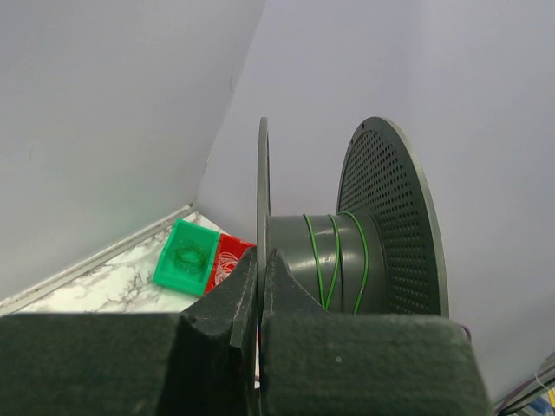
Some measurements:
- the surface at (205, 125) camera depth: 904 millimetres
- farther of the surface at (178, 164) and the surface at (346, 218): the surface at (178, 164)
- sensor-to-surface at (242, 72) distance: 894 millimetres
